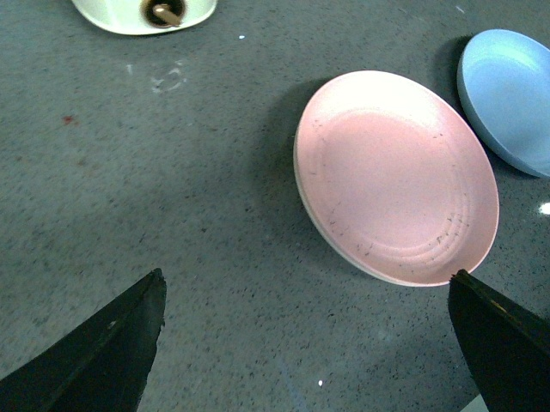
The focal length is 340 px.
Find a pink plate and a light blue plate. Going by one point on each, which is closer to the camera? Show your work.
Pink plate: at (396, 178), depth ≈ 34.2 cm
Light blue plate: at (503, 79), depth ≈ 45.4 cm
Compare the depths: 34.2 < 45.4
Answer: pink plate
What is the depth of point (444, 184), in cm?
35.3
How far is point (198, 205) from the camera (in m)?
0.29
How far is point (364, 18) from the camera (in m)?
0.42
